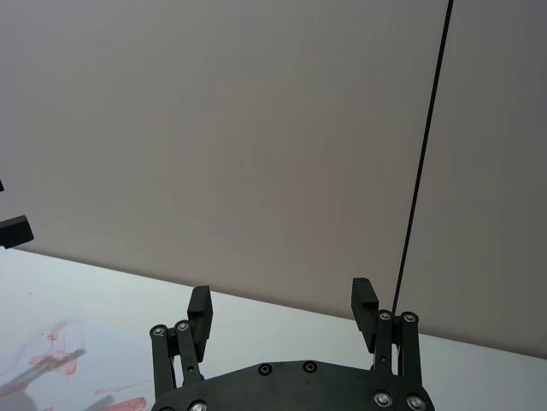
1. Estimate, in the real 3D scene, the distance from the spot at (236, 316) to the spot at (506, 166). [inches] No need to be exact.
14 in
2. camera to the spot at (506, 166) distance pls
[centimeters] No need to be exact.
33 cm
